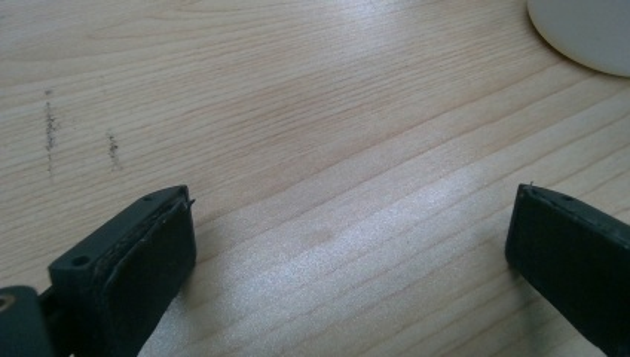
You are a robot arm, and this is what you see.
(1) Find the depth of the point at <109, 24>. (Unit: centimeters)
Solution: ~14.7 centimeters
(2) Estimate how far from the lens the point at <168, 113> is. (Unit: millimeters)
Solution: ~127 millimeters
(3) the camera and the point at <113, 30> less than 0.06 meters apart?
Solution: no
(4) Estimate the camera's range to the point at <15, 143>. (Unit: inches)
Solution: ~4.7 inches
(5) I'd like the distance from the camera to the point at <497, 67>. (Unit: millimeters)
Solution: ~144 millimeters
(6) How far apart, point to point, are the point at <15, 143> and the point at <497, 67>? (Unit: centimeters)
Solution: ~19.9 centimeters
